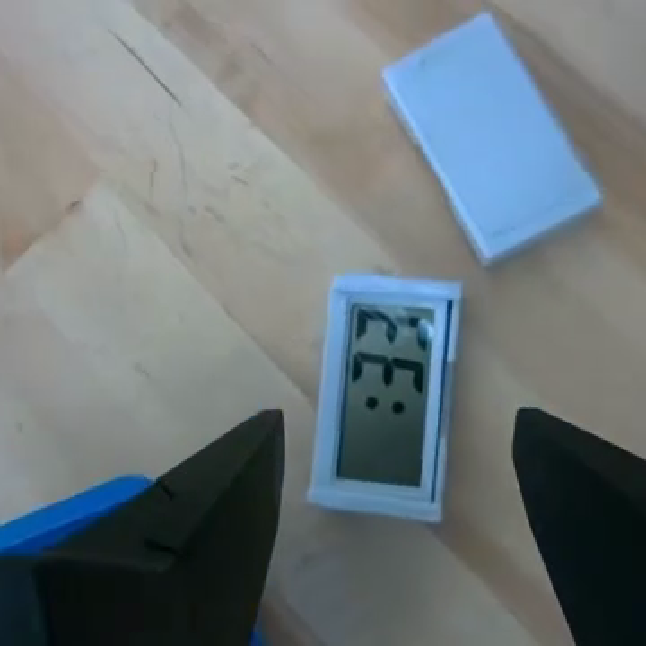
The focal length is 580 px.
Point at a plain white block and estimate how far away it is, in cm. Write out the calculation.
Location: (478, 117)
Endpoints: (434, 40), (545, 234)
Span in the image = sqrt((545 - 434)^2 + (234 - 40)^2) = 224 px
Actual span: about 6.0 cm
Distance = focal length * actual span / span in the image = 580 * 6.0 / 224 = 15.5 cm
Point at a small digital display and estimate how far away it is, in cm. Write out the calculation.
Location: (390, 331)
Endpoints: (378, 481), (393, 306)
Span in the image = sqrt((393 - 378)^2 + (481 - 306)^2) = 176 px
Actual span: about 4.6 cm
Distance = focal length * actual span / span in the image = 580 * 4.6 / 176 = 15.2 cm
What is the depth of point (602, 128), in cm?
16.3
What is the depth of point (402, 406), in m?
0.151
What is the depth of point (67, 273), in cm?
17.9
